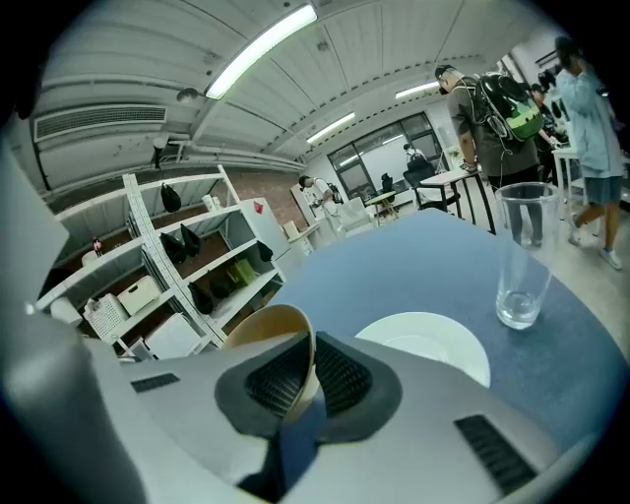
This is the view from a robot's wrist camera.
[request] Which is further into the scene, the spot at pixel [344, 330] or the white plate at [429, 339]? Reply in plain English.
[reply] In terms of distance to the camera, between the spot at pixel [344, 330] and the white plate at [429, 339] the larger belongs to the spot at pixel [344, 330].
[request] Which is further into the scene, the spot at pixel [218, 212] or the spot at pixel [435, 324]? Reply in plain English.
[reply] In terms of distance to the camera, between the spot at pixel [218, 212] and the spot at pixel [435, 324] the larger belongs to the spot at pixel [218, 212].
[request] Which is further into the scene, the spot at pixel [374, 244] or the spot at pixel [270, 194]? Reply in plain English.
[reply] In terms of distance to the camera, between the spot at pixel [374, 244] and the spot at pixel [270, 194] the larger belongs to the spot at pixel [270, 194].
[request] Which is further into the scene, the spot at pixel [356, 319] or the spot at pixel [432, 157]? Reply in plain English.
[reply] In terms of distance to the camera, between the spot at pixel [356, 319] and the spot at pixel [432, 157] the larger belongs to the spot at pixel [432, 157].
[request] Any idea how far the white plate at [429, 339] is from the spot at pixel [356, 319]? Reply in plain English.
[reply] Measured point to point, the white plate at [429, 339] and the spot at pixel [356, 319] are 11.7 cm apart.
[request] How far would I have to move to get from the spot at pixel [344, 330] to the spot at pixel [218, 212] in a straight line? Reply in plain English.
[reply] The spot at pixel [344, 330] and the spot at pixel [218, 212] sit about 151.5 cm from each other.
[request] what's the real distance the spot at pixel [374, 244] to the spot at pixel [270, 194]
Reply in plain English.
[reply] Straight-line distance, the spot at pixel [374, 244] to the spot at pixel [270, 194]: 318.8 cm.
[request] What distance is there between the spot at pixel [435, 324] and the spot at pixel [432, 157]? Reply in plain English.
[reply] The spot at pixel [435, 324] and the spot at pixel [432, 157] are 570.1 cm apart.
